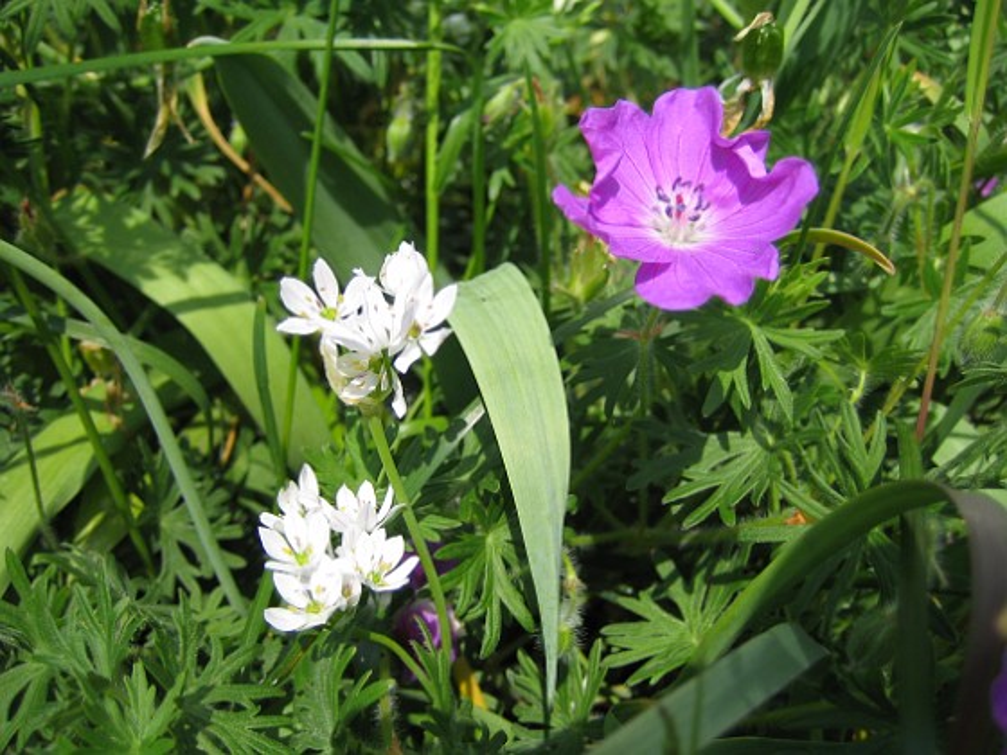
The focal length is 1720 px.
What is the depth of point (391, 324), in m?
0.26
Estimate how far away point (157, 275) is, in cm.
33.9
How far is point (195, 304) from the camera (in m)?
0.34
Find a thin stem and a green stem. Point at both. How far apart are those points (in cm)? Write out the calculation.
Thin stem: at (952, 250), depth ≈ 27.8 cm
Green stem: at (85, 419), depth ≈ 30.0 cm
Gap across the image ≈ 14.8 cm
Depth gap = 30.0 − 27.8 = 2.2 cm
Total distance = √(gap across the image² + depth gap²) = √(14.8² + 2.2²) = 15.0 cm
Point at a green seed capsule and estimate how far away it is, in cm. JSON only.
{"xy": [761, 51], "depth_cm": 28.6}
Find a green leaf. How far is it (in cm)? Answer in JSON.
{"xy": [522, 423], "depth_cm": 26.7}
